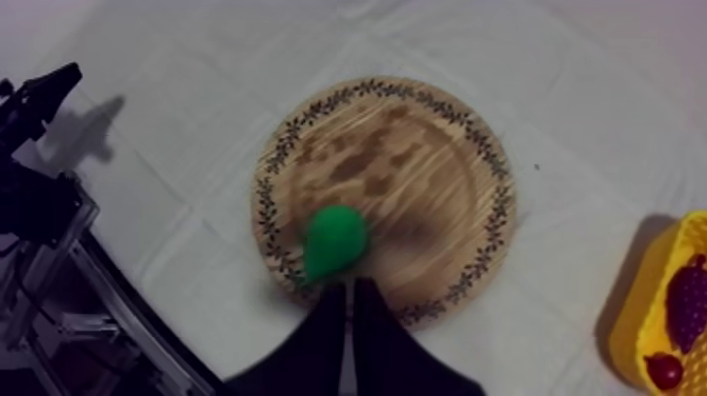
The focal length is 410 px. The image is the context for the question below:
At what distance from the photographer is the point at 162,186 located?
1.613 feet

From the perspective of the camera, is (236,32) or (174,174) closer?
(174,174)

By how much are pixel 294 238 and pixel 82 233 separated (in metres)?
0.327

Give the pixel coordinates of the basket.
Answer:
[631, 317]

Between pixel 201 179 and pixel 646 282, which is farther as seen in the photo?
pixel 201 179

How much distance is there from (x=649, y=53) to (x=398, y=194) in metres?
0.475

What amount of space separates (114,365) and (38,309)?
6.63 inches

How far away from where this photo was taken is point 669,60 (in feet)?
1.649

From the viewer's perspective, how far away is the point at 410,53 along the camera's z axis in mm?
517

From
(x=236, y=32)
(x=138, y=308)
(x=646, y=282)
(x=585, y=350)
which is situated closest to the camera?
(x=646, y=282)

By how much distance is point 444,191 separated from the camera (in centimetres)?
46.4

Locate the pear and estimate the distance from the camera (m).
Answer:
[336, 240], 0.409 m

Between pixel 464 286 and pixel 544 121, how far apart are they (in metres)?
0.237

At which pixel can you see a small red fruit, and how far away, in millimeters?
[663,370], 376 millimeters

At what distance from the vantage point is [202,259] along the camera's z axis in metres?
0.464

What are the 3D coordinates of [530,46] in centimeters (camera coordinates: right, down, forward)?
(23.2, -21.5, 51.3)

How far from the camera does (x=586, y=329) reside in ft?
1.369

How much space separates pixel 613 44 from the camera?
511 mm

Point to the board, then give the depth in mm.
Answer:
(421, 169), 473 mm

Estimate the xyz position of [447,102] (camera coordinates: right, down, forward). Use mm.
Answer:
(101, -118, 484)

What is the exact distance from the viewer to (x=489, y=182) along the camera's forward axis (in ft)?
1.501
